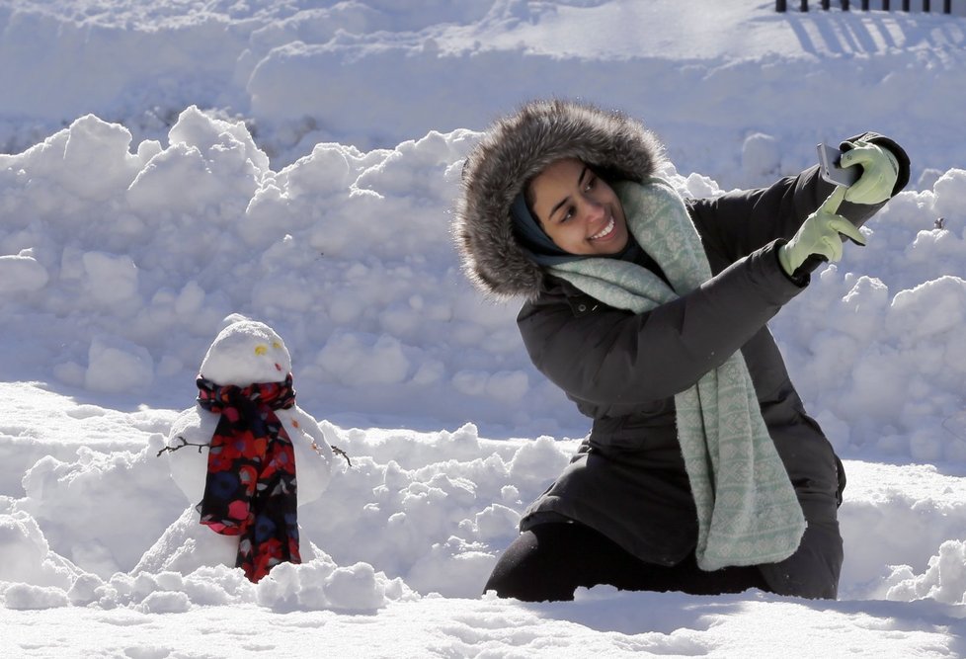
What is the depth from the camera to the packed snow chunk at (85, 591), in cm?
557.4
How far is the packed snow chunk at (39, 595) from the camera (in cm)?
544.5
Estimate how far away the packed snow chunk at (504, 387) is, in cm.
1185.2
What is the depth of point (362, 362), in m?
12.180
